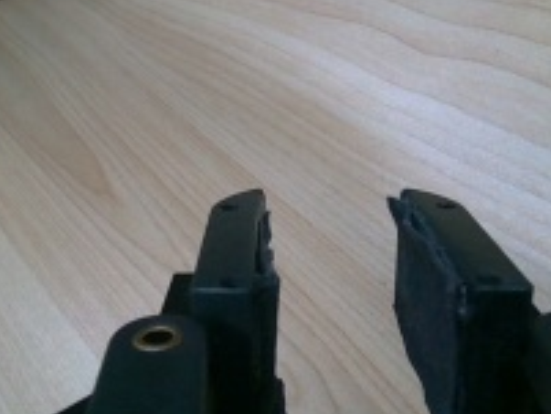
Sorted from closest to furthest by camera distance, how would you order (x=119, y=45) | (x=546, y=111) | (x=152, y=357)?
(x=152, y=357)
(x=546, y=111)
(x=119, y=45)

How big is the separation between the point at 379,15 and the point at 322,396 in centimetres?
13.4

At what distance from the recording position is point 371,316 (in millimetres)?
165

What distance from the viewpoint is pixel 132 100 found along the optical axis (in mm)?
237

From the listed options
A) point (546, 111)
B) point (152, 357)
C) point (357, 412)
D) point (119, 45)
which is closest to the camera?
point (152, 357)

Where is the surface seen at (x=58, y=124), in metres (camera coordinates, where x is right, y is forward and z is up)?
(-0.089, 0.245, 0.034)

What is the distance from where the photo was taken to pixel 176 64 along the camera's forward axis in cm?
23.8

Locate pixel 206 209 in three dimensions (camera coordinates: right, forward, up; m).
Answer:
(-0.023, 0.200, -0.001)

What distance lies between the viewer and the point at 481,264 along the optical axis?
3.01 inches

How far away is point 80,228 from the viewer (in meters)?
0.215

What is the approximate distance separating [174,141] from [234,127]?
2.4cm

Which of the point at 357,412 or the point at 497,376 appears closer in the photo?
the point at 497,376

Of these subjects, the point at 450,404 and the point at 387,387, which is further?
the point at 387,387

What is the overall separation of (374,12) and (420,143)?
61 mm

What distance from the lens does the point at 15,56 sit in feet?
0.915

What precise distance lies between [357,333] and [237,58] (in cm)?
11.8

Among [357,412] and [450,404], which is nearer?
[450,404]

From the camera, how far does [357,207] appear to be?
18.2cm

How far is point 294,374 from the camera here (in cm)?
16.4

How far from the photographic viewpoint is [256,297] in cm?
7.5

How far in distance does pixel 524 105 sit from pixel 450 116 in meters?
0.022

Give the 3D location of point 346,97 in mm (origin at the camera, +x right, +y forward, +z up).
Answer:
(24, 202, 37)

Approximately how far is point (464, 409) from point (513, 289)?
0.056 ft
